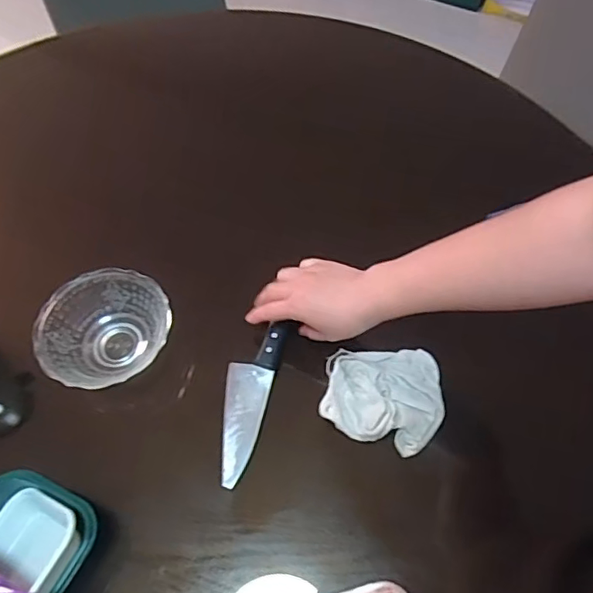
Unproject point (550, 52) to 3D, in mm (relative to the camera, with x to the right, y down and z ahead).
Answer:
(507, -484, 1066)

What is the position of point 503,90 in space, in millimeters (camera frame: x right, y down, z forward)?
(304, -300, 785)

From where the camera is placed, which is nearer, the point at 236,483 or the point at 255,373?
the point at 236,483

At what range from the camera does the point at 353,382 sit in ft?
1.806

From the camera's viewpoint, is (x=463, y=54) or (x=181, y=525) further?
(x=463, y=54)

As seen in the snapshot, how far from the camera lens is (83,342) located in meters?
0.602

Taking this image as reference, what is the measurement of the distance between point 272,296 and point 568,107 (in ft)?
3.016

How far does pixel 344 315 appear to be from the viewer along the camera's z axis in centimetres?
50.4

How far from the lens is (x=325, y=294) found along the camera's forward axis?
0.508 meters

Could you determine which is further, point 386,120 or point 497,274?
point 386,120

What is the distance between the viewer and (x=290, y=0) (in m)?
2.594

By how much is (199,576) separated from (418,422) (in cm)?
24.9

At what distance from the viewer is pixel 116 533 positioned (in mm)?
512

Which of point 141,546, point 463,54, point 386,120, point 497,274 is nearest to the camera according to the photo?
point 497,274

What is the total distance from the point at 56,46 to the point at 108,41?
0.278 feet

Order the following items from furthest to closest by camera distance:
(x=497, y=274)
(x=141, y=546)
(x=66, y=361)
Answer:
(x=66, y=361) > (x=141, y=546) > (x=497, y=274)

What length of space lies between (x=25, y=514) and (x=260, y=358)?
0.865ft

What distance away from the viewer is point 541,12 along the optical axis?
101.6 cm

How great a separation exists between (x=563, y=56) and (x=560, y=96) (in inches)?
3.25

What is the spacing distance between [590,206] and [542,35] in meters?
0.897

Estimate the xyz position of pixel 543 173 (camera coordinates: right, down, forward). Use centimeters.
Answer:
(36.1, -17.8, 77.7)

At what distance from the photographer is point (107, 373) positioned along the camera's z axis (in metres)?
0.574

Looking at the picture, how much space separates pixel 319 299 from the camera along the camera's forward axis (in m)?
0.510
